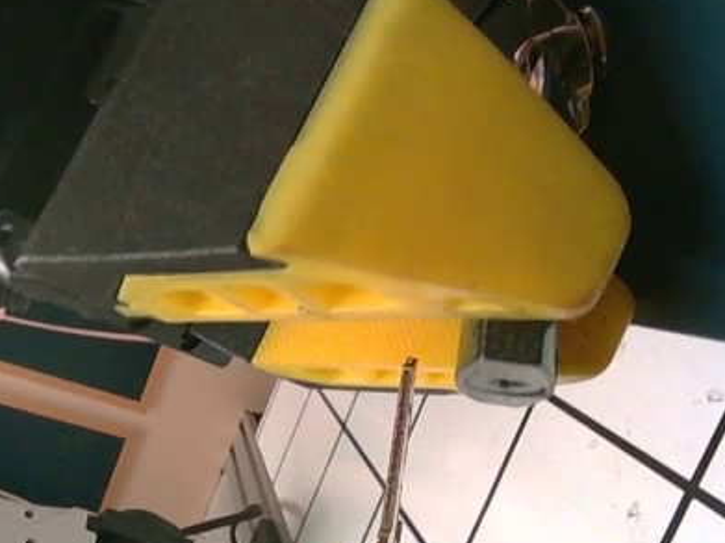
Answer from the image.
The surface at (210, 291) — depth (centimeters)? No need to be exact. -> Its depth is about 9 cm.
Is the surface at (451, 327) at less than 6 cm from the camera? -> No.
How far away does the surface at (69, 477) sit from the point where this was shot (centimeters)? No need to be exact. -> Roughly 75 cm from the viewpoint.
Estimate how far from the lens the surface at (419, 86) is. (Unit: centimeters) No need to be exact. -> The surface at (419, 86) sits about 8 cm away.
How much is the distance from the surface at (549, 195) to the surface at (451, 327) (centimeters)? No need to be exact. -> They're about 4 cm apart.
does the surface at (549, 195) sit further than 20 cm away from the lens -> No.
